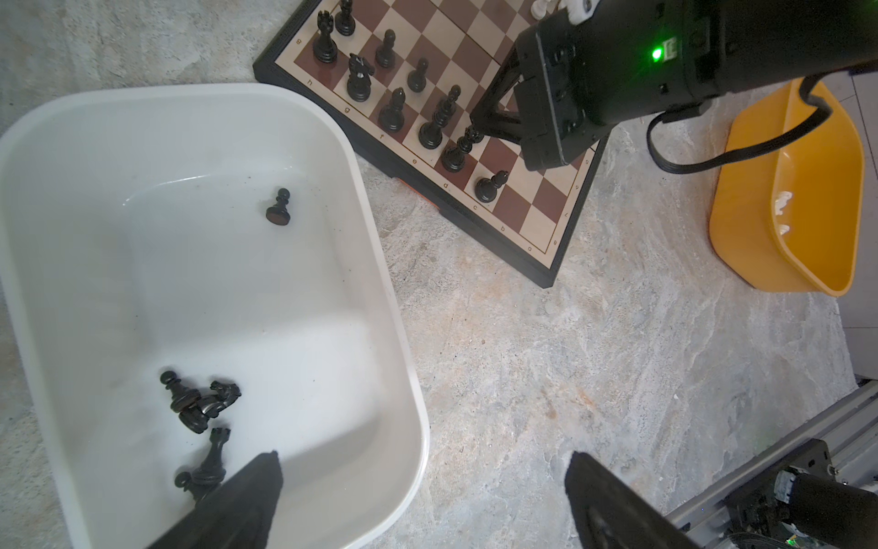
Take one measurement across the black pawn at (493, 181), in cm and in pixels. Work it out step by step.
True span ≈ 3.2 cm
Edges: (477, 198), (505, 170)
Apparent span = √((505 − 477)² + (198 − 170)²) = 40 px
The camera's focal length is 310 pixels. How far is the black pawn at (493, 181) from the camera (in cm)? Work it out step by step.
Distance = focal length × true span / apparent span = 310 × 3.2 / 40 = 24.8 cm
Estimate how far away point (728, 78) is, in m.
0.126
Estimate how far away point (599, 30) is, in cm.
15.0
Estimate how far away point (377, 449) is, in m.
0.235
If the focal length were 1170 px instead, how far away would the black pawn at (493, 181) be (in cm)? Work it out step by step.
Distance = focal length × true span / apparent span = 1170 × 3.2 / 40 = 93.6 cm
